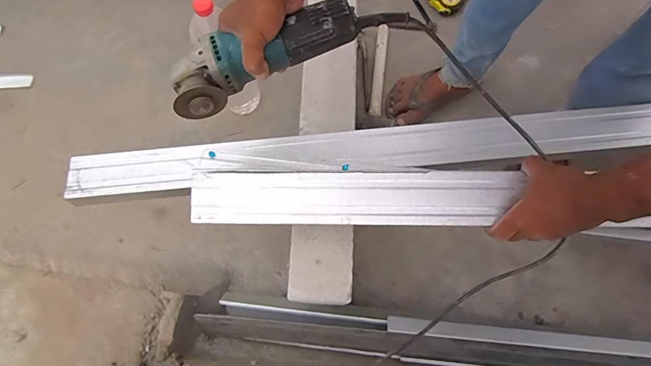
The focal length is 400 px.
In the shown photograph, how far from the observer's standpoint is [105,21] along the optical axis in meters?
1.012

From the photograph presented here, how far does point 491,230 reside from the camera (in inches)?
21.17

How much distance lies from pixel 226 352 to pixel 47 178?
0.563m

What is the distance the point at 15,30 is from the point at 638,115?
54.34 inches

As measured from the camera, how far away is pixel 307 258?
62.9 cm

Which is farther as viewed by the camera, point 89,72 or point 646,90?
point 89,72

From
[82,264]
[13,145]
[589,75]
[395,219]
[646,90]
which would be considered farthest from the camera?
[13,145]

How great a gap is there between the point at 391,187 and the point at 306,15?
249 mm

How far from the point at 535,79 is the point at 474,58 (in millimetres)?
269

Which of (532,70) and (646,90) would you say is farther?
(532,70)

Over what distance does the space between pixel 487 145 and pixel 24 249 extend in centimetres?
93.5

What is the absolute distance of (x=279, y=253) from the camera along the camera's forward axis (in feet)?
2.692

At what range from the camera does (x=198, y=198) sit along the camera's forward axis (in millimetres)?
559

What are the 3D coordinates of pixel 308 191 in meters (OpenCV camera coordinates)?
(-0.023, 0.011, 0.549)

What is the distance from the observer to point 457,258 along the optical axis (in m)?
0.815

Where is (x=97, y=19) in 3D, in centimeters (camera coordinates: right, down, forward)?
(-58.6, -42.0, 101.9)

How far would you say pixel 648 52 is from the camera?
0.617m

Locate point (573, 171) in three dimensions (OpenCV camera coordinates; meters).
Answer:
(0.290, -0.013, 0.464)

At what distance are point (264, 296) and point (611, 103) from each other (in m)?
0.714

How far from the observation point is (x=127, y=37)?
3.220ft

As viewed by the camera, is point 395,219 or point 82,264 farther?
point 82,264

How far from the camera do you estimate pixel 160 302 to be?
2.572 feet

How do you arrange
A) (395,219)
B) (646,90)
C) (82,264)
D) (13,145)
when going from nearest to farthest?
(395,219), (646,90), (82,264), (13,145)
